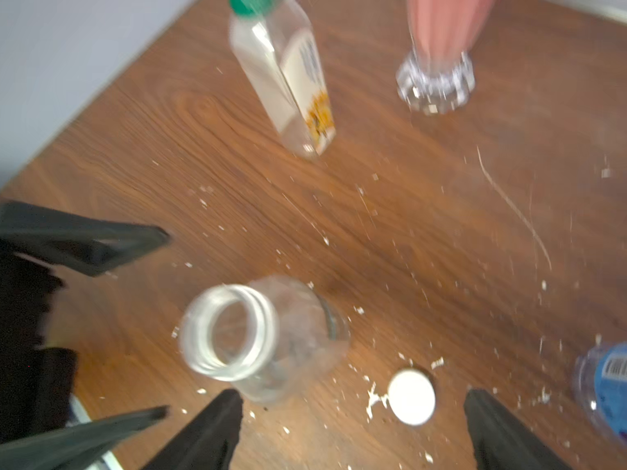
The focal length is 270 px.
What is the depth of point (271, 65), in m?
0.23
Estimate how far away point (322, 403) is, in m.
0.26
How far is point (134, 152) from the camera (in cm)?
38.7
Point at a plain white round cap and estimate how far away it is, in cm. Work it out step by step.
Position in the image: (411, 391)
Endpoints: (391, 407), (432, 386)
Size in pixels = √((432 - 391)² + (407 - 386)²) = 46 px
Actual size ≈ 4.1 cm
Distance from the camera = focal length · actual size / size in pixels = 270 · 4.1 / 46 = 24.1 cm
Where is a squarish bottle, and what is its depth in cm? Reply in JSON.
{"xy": [272, 38], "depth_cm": 22.0}
